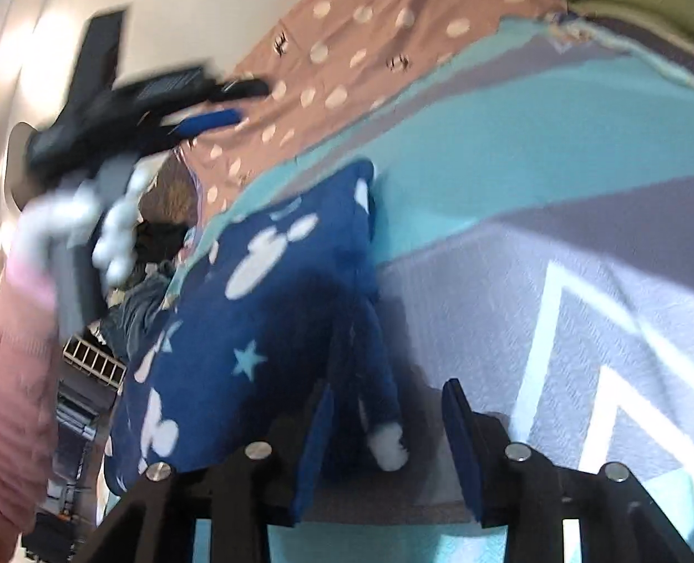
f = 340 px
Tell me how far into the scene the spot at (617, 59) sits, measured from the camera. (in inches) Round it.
Approx. 10 in

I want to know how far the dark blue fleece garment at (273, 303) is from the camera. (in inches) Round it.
Approx. 8 in

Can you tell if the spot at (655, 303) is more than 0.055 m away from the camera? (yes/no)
Yes

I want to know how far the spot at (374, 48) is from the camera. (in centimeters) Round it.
Approx. 83 cm

